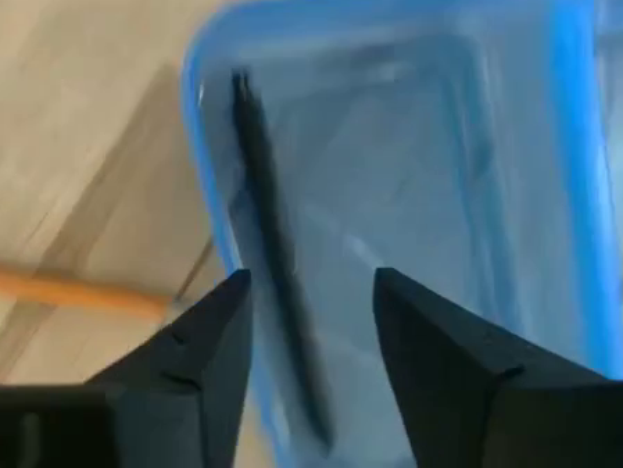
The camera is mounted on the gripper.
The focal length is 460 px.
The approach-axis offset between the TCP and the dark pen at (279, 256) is 2.2 in.
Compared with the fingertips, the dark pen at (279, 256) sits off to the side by 0.4 in to the left.
